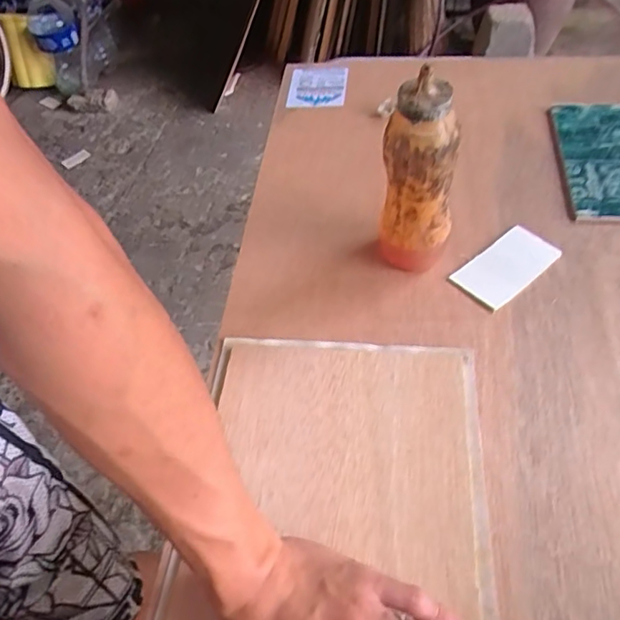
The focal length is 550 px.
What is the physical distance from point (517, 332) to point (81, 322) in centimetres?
36.4

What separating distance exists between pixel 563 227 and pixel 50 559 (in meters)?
0.553

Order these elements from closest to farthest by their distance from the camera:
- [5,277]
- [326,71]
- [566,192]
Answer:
[5,277]
[566,192]
[326,71]

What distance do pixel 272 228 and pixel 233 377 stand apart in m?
0.180

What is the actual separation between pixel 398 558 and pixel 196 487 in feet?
0.526

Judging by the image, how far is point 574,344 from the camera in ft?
1.449

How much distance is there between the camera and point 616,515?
1.176 ft

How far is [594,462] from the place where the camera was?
382 millimetres

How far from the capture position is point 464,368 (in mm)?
433

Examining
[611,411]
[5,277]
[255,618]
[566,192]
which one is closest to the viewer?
[5,277]

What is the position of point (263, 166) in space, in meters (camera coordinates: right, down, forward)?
(-0.053, -0.164, 0.626)

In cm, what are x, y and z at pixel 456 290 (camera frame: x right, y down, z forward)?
(13.0, -1.7, 48.6)

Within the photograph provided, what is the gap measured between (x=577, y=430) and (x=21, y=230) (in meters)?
0.380

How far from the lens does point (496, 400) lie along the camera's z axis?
0.417 m

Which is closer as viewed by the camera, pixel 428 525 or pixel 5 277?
pixel 5 277

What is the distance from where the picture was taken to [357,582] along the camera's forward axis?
31.6 cm

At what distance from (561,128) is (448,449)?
396mm

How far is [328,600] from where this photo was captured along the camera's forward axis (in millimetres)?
309

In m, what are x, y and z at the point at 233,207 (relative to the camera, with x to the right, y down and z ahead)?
(-0.246, -0.332, 1.769)

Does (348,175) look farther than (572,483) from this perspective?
Yes

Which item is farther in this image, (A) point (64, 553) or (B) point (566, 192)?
(B) point (566, 192)

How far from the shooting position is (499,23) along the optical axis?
64.18 inches

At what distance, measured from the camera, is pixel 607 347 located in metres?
0.437
